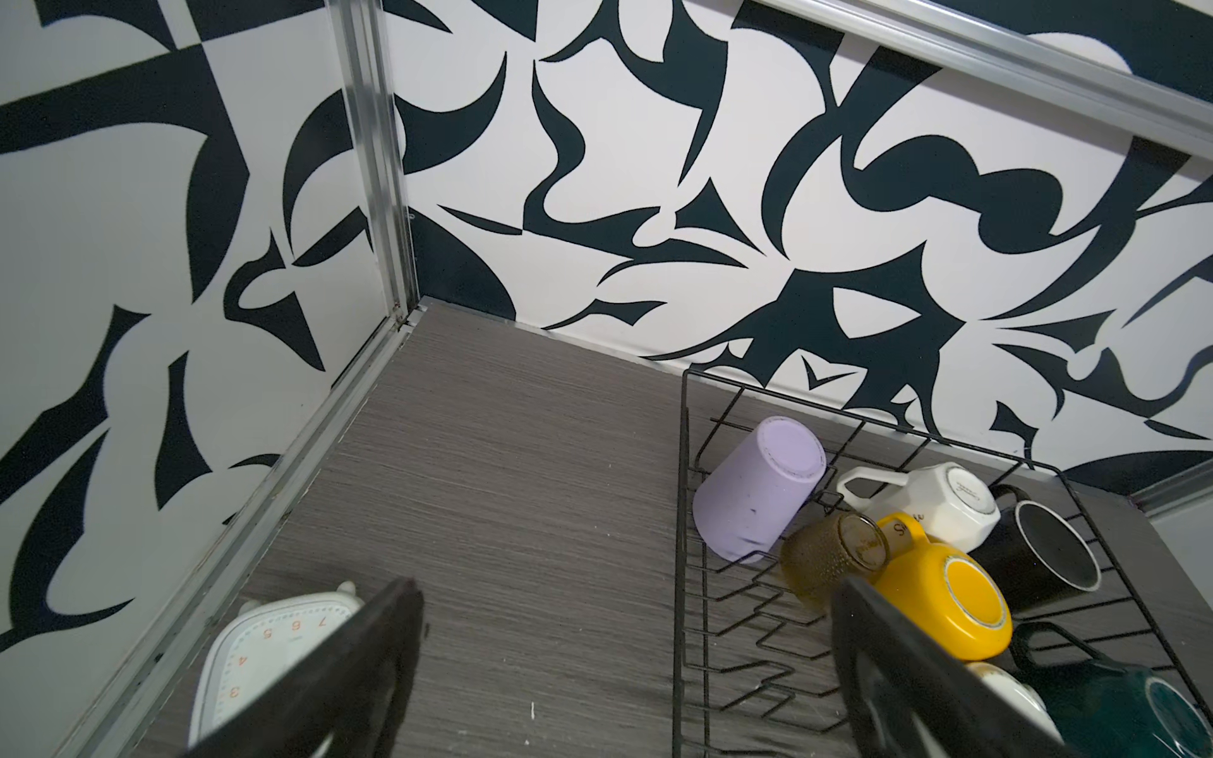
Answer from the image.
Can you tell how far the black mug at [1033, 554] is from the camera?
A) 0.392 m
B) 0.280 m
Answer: A) 0.392 m
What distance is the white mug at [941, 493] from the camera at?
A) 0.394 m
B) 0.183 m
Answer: A) 0.394 m
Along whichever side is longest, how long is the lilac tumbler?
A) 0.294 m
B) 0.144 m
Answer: B) 0.144 m
